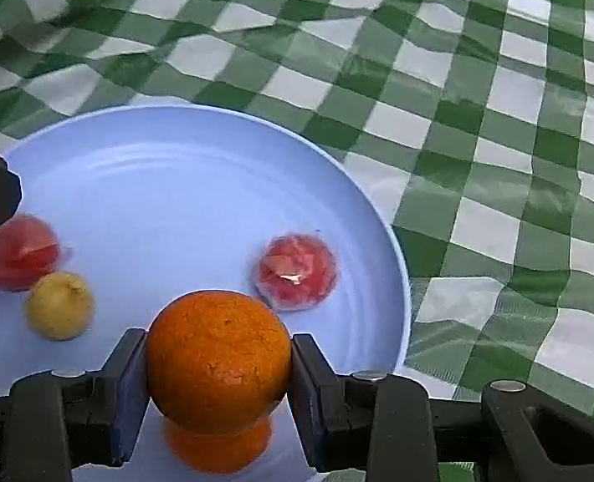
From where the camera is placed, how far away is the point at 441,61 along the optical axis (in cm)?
37.0

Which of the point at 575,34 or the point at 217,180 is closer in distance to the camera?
the point at 217,180

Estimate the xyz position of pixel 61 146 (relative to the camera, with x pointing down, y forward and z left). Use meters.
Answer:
(-0.044, 0.277, 0.110)

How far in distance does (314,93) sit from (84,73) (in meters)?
0.13

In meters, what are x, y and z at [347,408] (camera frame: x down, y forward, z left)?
(0.028, 0.103, -0.009)

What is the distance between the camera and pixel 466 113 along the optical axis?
1.138 feet

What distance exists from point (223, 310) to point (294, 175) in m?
0.15

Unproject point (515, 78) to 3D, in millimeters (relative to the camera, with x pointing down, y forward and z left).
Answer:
(-99, 369, -140)

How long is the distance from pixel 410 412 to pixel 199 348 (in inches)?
2.14

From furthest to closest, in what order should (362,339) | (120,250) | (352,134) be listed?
(352,134), (120,250), (362,339)

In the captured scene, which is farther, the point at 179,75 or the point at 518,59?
the point at 518,59

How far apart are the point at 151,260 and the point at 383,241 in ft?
0.32

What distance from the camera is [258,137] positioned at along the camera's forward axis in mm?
291

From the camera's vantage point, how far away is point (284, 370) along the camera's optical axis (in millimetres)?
134

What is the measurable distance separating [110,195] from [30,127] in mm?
70

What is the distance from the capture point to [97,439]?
3.61 inches

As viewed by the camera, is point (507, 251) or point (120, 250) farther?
point (507, 251)

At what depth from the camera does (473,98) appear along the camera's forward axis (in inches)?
13.97

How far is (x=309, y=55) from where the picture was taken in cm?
36.0

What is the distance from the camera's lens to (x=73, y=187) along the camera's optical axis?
0.28 meters

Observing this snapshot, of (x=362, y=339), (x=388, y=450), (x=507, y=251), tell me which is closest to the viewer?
(x=388, y=450)

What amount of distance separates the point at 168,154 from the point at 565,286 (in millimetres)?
199

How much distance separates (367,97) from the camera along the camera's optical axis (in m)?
0.35
